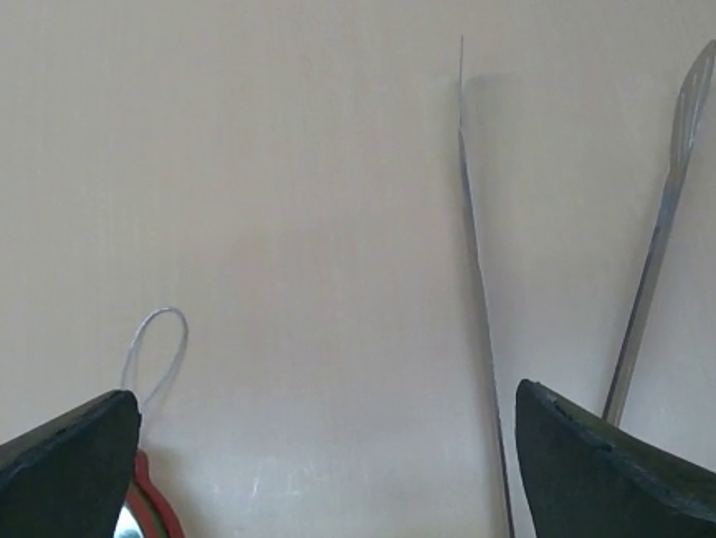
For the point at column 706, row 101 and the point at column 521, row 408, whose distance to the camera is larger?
the point at column 706, row 101
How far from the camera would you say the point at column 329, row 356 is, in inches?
about 12.2 in
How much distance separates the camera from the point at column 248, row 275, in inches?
about 13.1 in
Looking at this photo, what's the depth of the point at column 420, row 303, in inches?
about 12.4 in
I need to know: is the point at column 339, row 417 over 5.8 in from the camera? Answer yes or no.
yes
